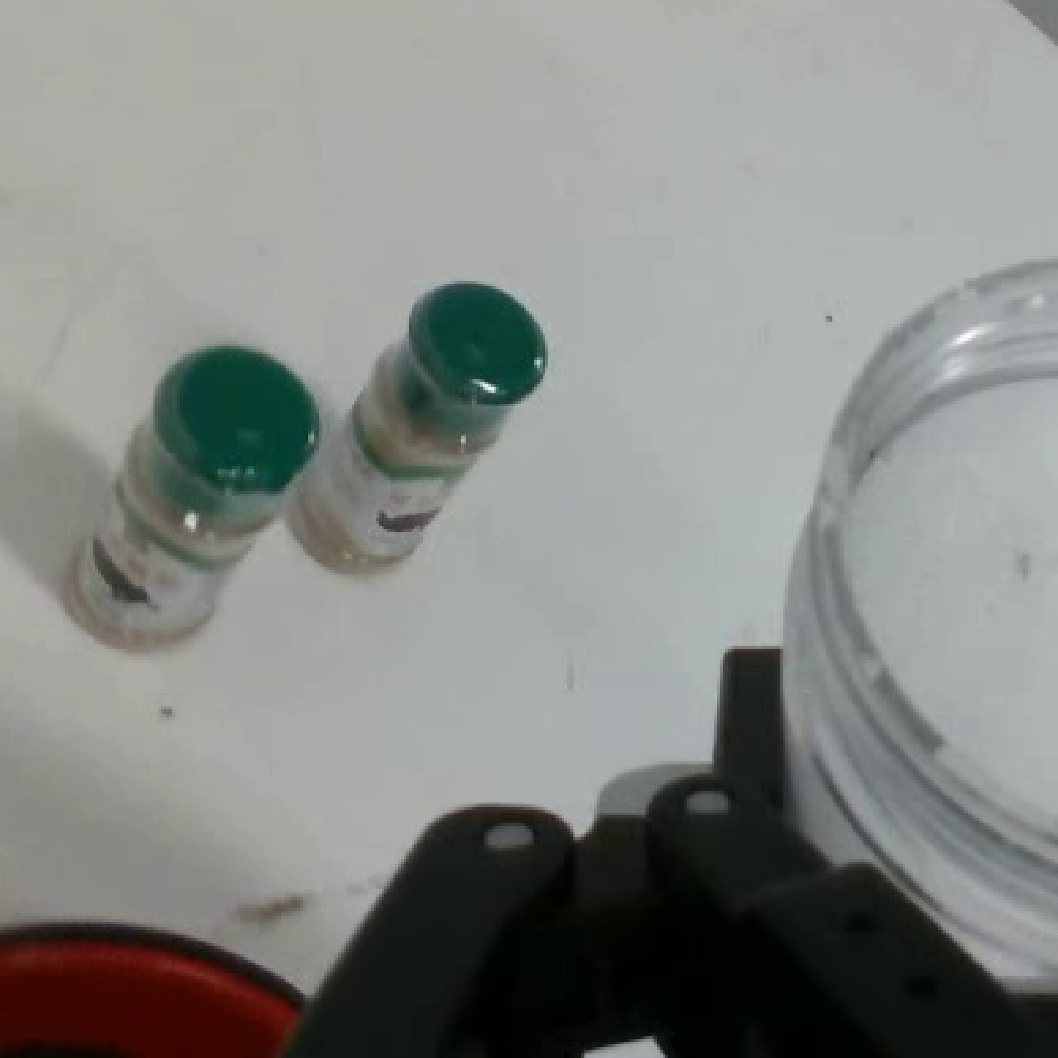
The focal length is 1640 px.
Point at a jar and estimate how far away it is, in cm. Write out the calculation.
Pixel: (230, 432)
Opposite edges: (123, 465), (254, 533)
Apparent size = √((254 − 123)² + (533 − 465)²) = 148 px
Actual size ≈ 3.3 cm
Distance = focal length × actual size / apparent size = 1640 × 3.3 / 148 = 36.6 cm
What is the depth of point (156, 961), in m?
0.359
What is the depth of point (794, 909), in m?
0.120
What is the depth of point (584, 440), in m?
0.556
